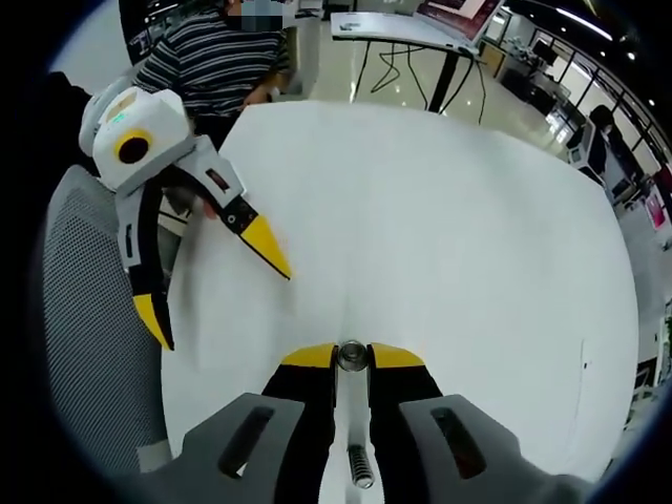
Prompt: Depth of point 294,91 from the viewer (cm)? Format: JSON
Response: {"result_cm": 162.6}

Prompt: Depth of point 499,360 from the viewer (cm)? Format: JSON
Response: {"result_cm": 17.2}

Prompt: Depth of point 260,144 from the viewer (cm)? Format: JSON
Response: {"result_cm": 28.3}

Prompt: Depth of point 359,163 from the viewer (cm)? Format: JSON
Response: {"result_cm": 27.1}

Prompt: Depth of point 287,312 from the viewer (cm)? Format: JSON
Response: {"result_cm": 19.0}

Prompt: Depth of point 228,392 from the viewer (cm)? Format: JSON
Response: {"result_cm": 15.2}

